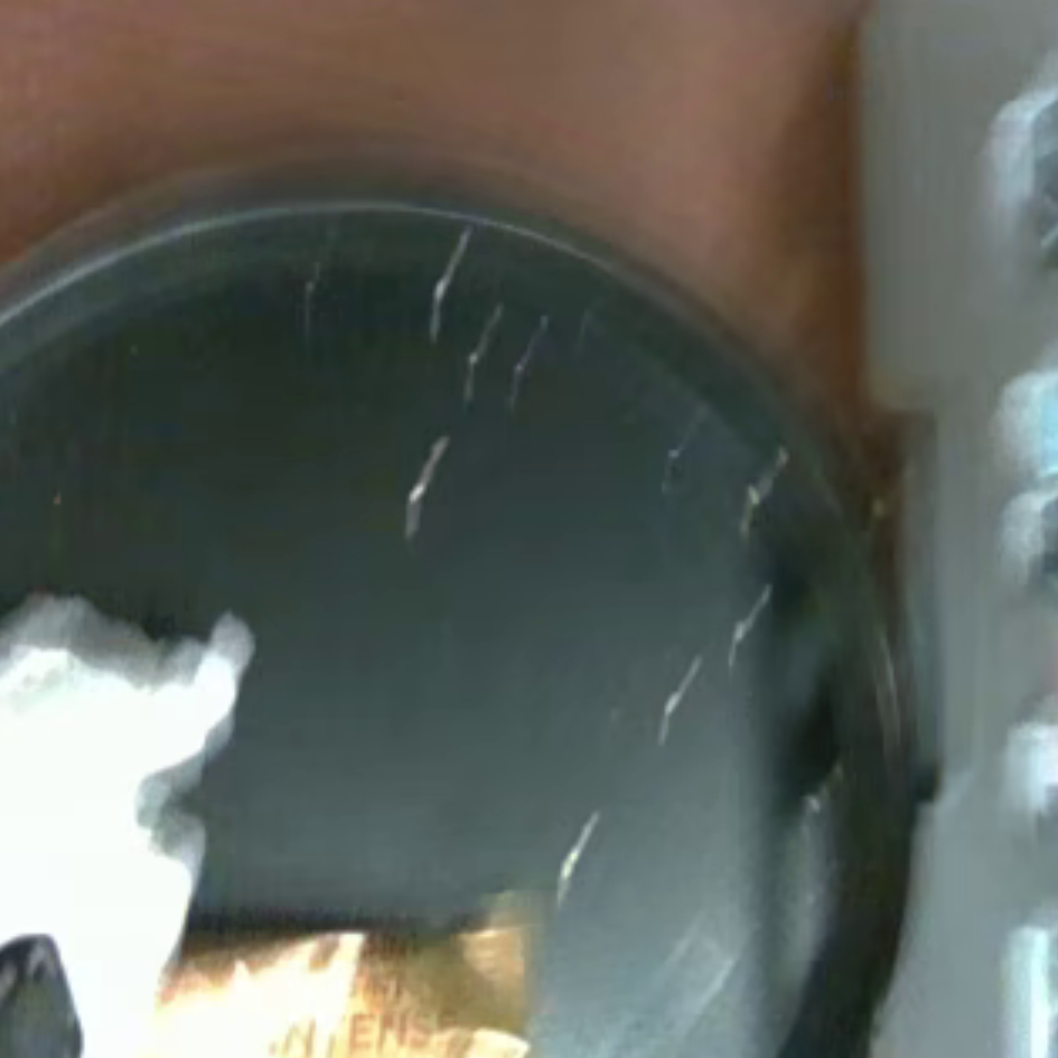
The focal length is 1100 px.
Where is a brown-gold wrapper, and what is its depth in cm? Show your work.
Position in the image: (347, 1016)
Edges: (152, 1021), (525, 1008)
Span in pixels = √((525 − 152)² + (1021 − 1008)²) = 373 px
Actual span ≈ 10.2 cm
Depth = focal length × actual span / span in pixels = 1100 × 10.2 / 373 = 30.1 cm
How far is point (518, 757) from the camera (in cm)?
33.1
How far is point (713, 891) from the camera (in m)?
0.372
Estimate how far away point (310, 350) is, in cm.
29.7
